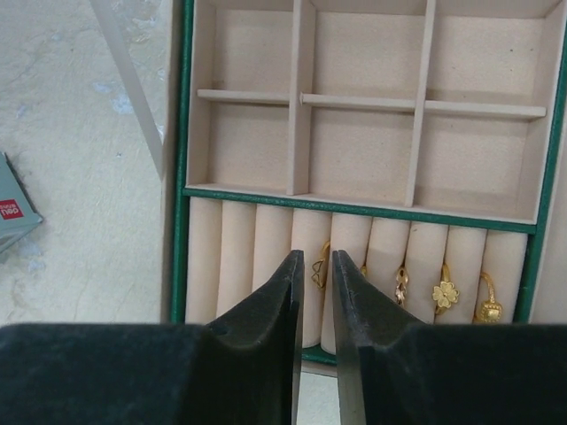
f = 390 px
Q: Depth to the spot at (419, 235), please.
A: 149 mm.
Q: So how much further back is the spot at (1, 122) than the spot at (413, 186), then?
A: 122 mm.
Q: Who's farther from the camera here, the spot at (166, 119) or the spot at (76, 214)?
A: The spot at (76, 214).
Q: What is the depth value of the spot at (85, 79)?
A: 248 mm.
Q: Find the depth of the spot at (543, 85).
A: 134 mm.
